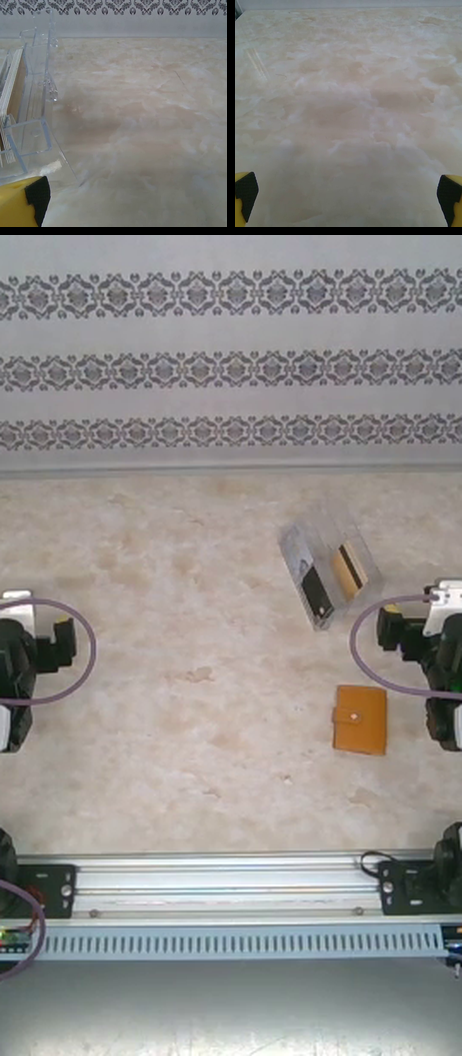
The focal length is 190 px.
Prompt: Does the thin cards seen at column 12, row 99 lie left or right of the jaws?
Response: Relative to my fingers, the thin cards seen at column 12, row 99 are on my left.

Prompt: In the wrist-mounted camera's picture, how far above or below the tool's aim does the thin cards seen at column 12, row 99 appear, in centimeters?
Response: Looking through the wrist camera, the vertical separation between the gripper's forward line and the thin cards seen at column 12, row 99 is 2.7 cm up.

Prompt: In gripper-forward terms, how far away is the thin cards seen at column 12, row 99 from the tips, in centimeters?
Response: Ignoring sideways offset, the thin cards seen at column 12, row 99 are ahead of the fingertips along the approach axis by 5.2 cm.

